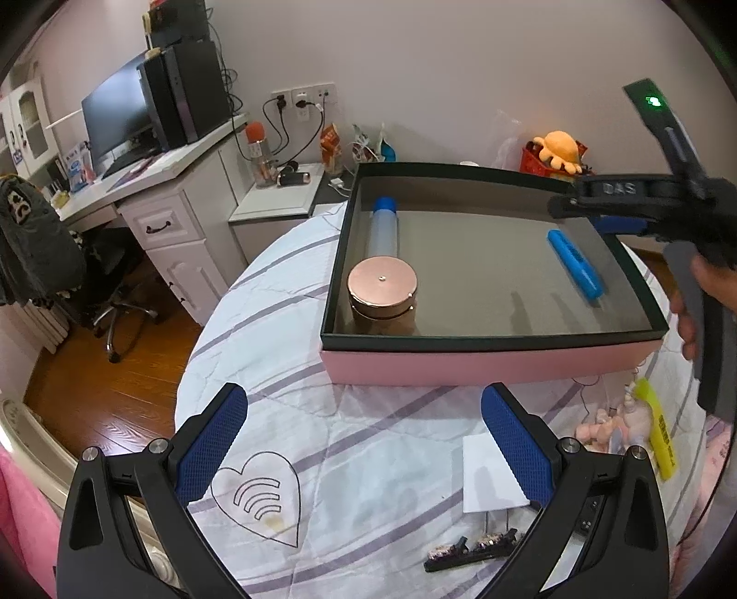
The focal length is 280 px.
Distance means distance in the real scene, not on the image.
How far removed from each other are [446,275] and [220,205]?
0.854m

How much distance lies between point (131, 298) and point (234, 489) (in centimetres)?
162.3

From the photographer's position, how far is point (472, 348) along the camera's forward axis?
15.0 cm

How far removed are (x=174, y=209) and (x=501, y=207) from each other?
0.804 meters

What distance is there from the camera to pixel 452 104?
0.835 metres

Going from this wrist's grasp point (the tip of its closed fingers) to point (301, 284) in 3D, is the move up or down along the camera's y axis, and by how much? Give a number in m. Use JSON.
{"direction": "up", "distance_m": 0.052}

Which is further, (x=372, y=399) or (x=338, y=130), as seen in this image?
(x=338, y=130)

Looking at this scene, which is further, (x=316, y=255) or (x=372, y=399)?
(x=316, y=255)

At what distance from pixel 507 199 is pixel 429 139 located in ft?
2.774

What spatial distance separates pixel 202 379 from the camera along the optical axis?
198 mm

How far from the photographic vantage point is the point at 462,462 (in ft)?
0.493

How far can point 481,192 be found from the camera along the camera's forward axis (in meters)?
0.299

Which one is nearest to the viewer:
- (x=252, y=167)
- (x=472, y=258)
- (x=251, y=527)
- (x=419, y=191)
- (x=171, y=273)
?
(x=251, y=527)

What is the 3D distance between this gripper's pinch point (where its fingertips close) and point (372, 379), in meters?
0.056

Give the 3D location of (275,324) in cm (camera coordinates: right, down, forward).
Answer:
(-7.2, 1.8, 22.7)

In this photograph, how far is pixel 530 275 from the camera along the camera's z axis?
24.3 cm

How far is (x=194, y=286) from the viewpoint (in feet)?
3.004

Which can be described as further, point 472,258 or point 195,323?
point 195,323

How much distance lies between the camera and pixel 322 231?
1.003 feet

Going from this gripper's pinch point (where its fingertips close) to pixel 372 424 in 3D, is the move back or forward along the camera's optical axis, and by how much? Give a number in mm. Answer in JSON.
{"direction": "forward", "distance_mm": 42}

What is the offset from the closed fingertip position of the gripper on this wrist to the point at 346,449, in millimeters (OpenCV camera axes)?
(-9, 57, 32)

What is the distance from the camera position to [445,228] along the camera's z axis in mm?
294

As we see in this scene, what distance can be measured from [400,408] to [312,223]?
23.1cm

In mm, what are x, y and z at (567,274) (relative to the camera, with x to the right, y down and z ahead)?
(216, -30, 241)

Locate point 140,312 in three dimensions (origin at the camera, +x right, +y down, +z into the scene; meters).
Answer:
(-1.217, 0.051, 1.215)

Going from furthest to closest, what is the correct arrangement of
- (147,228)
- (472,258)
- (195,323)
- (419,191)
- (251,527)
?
(195,323) > (147,228) > (419,191) > (472,258) > (251,527)

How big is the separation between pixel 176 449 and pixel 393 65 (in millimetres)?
1137
